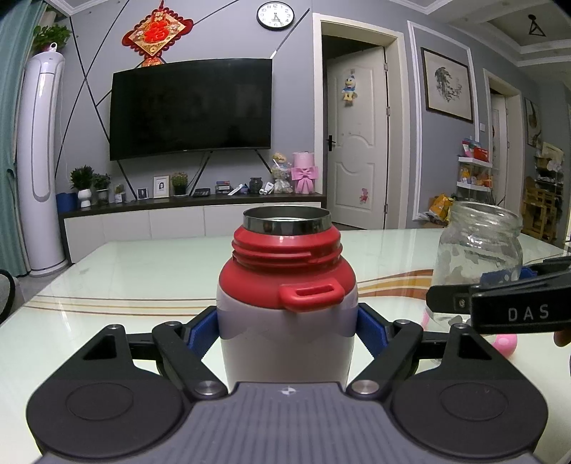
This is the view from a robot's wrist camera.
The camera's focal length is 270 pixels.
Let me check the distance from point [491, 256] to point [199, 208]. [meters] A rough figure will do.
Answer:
1.60 m
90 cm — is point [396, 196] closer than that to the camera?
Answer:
no
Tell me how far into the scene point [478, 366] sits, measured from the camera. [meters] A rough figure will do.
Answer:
0.06 m
